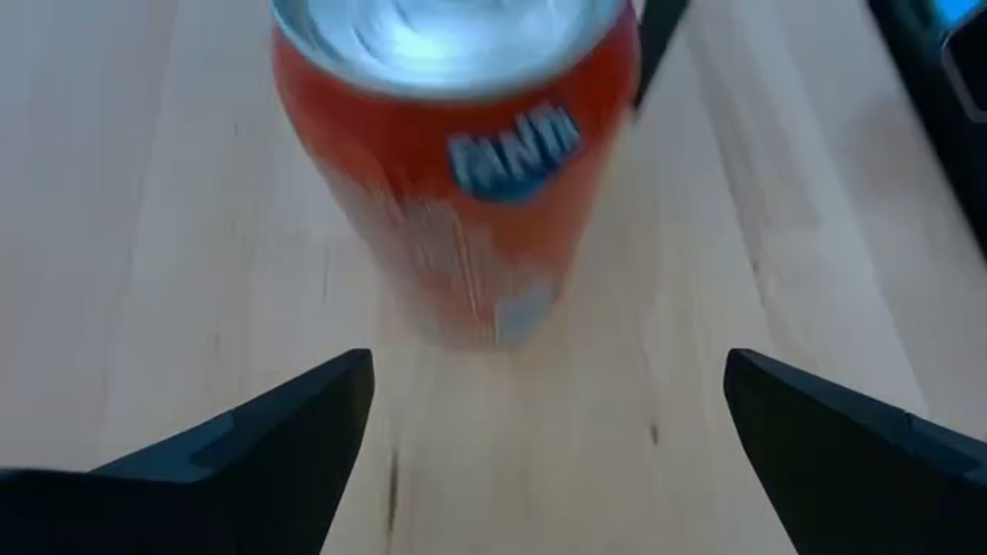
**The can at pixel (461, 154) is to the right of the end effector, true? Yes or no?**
no

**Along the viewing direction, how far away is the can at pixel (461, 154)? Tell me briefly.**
Roughly 7.5 cm.

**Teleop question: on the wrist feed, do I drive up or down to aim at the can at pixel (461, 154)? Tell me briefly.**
Camera frame says up.

